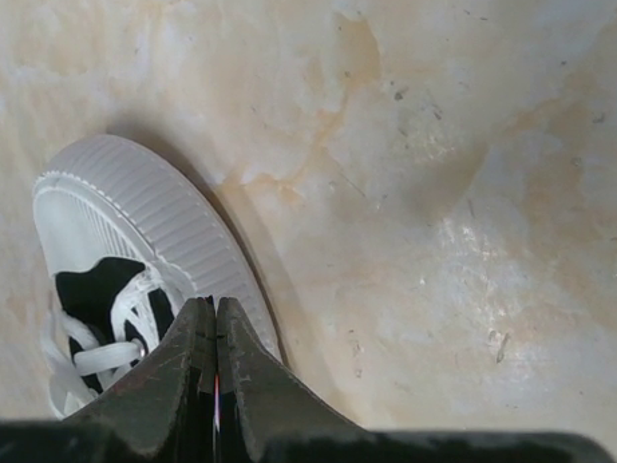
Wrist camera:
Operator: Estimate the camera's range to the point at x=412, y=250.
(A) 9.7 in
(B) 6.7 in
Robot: B
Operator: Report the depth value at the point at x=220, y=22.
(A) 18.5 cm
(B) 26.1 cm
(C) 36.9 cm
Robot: A
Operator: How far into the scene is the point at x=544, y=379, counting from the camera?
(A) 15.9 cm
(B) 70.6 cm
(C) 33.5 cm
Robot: A
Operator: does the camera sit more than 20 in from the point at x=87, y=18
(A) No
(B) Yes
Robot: A
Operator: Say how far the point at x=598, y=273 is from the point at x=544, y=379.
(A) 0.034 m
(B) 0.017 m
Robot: A
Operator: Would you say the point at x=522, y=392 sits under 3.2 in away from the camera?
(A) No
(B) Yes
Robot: A
